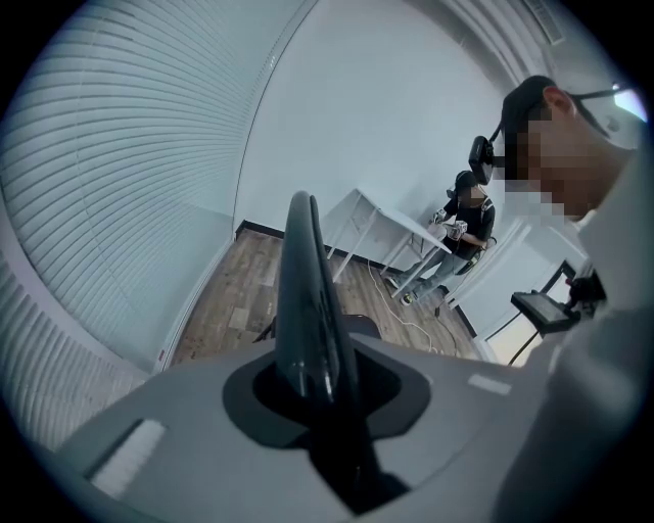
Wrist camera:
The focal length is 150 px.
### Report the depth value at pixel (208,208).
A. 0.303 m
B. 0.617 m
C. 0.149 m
B

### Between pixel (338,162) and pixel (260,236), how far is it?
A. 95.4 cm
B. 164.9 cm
A

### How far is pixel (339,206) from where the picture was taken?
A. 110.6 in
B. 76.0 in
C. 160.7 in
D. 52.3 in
D

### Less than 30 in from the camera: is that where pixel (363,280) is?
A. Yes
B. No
B

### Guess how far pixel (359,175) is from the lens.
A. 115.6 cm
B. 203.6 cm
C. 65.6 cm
A

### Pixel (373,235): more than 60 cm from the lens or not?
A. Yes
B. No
A

